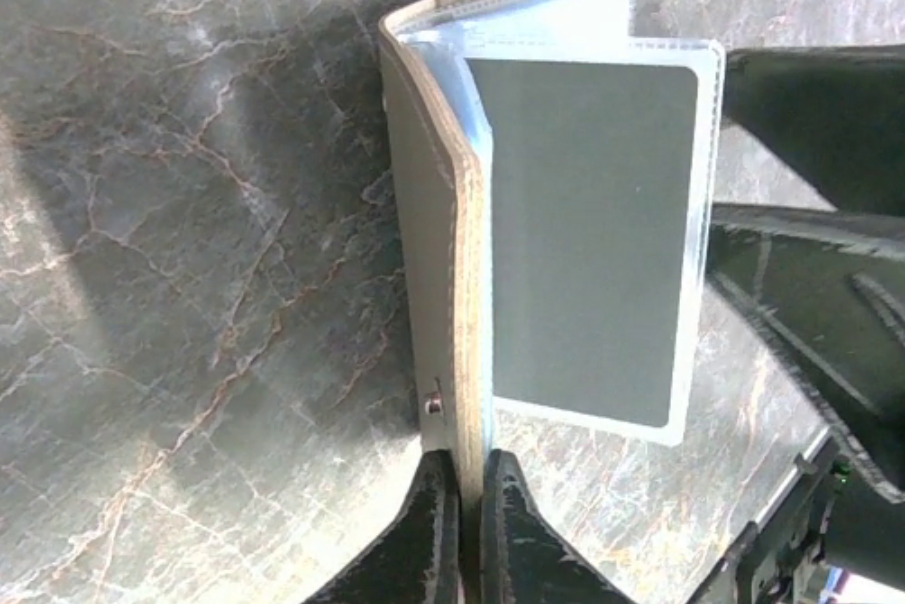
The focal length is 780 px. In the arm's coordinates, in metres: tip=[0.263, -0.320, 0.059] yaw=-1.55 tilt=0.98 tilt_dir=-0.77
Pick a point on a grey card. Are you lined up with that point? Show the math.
Grey card: at (595, 233)
Going straight down, the gripper lands at: (319, 412)
Offset right in the image ≈ 0.032 m
Offset up in the image ≈ 0.042 m
Image right, in the arm's axes = (cos(yaw), sin(yaw)) = (cos(-1.55), sin(-1.55)) = (0.021, -1.000)
Image up, in the arm's axes = (-sin(yaw), cos(yaw)) = (1.000, 0.021)
Move = offset right × image right + offset up × image up = 0.032 × (0.021, -1.000) + 0.042 × (1.000, 0.021) = (0.043, -0.031) m
Target = tip + move = (0.263, -0.320) + (0.043, -0.031) = (0.306, -0.351) m
Distance to move = √(0.043² + (-0.031)²) = 0.053 m
Lined up (within 0.02 m)? 0.053 ≥ 0.02, so no
